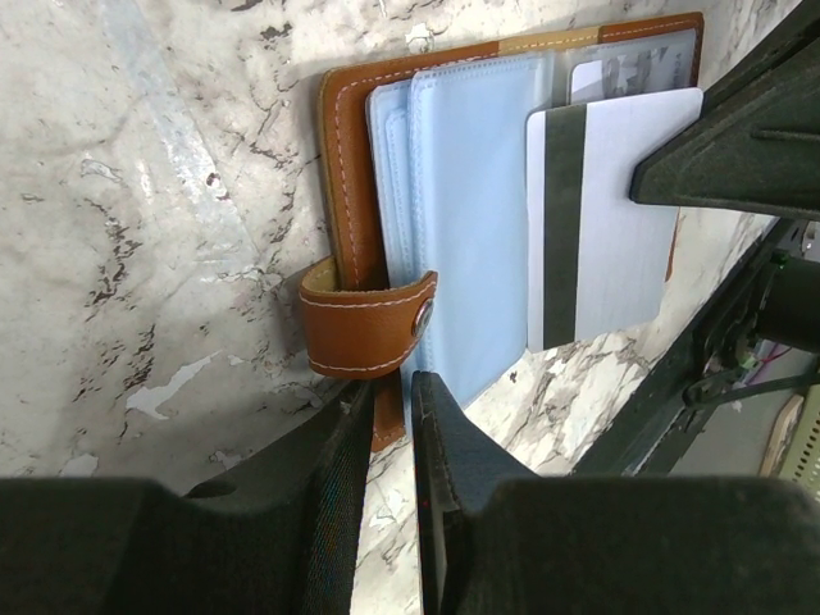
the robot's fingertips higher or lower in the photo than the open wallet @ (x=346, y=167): Lower.
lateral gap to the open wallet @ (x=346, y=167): 0.008m to the left.
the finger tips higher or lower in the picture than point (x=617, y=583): Higher.
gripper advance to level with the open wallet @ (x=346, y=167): 0.019m.
